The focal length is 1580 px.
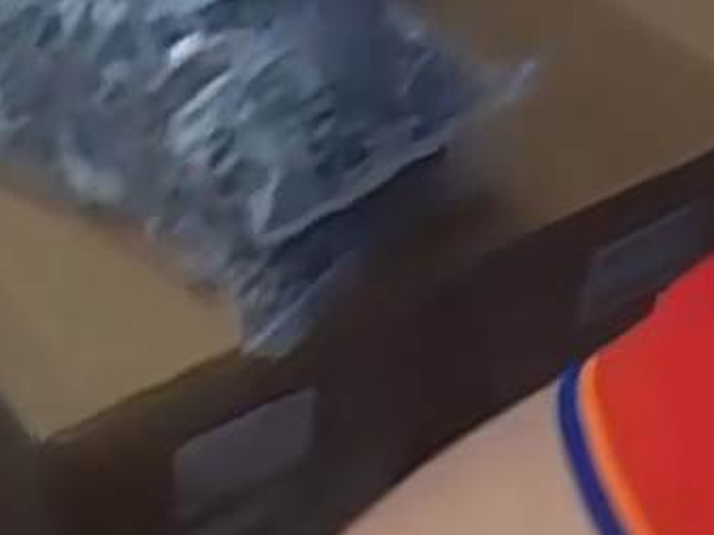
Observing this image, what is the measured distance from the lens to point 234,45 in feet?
1.899

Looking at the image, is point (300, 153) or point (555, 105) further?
point (555, 105)

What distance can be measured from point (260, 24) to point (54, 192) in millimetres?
115

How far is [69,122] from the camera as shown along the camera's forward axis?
0.620 metres

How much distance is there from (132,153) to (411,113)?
106mm

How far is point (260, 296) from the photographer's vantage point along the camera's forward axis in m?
0.600

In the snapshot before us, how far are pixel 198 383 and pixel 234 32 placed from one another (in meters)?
0.131

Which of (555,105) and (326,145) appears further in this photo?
(555,105)

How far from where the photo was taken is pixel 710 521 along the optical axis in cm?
28.2

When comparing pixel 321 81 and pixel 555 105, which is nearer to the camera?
pixel 321 81

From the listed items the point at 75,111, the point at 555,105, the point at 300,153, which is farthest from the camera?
the point at 555,105

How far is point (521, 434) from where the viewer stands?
0.330 metres

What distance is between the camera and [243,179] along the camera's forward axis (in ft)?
1.857

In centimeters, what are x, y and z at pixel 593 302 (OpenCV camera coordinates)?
(10.8, 1.6, 74.1)

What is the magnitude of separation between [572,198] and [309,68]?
26.7cm

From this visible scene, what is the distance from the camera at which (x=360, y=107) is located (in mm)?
581

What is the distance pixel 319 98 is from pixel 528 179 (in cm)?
22.1

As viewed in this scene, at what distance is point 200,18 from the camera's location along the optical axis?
0.579 meters

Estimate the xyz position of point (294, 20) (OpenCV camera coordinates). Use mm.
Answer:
(-24, -93, 601)

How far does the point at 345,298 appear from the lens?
2.028 feet

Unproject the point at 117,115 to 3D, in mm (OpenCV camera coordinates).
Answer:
(-90, -58, 595)

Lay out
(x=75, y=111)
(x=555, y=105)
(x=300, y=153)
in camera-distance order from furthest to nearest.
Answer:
(x=555, y=105)
(x=75, y=111)
(x=300, y=153)

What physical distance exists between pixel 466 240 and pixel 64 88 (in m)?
0.184
